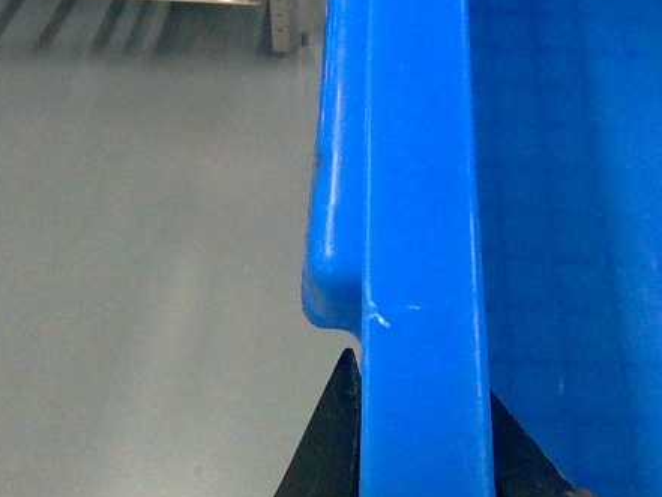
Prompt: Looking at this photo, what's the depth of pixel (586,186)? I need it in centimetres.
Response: 25.5 cm.

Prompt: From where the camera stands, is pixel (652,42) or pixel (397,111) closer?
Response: That would be pixel (397,111).

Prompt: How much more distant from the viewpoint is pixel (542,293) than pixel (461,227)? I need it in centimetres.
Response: 16.5 cm.

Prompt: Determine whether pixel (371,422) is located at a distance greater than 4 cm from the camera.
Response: yes

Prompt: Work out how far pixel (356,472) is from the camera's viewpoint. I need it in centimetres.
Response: Estimated at 6.8 cm.

